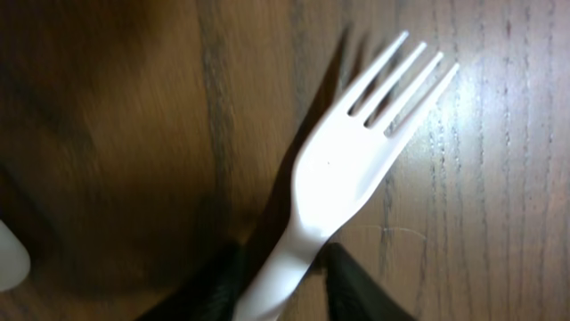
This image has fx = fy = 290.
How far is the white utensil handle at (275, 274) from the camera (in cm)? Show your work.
Physical size ≈ 1.3 cm
Edge pixels: (262, 266), (295, 287)
Size in pixels = √((295 − 262)² + (287 − 266)²) = 39 px
Distance = focal length × physical size ÷ size in pixels = 290 × 1.3 ÷ 39 = 9.7 cm
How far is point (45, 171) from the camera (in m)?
0.084
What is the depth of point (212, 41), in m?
0.075
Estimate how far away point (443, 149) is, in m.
0.088
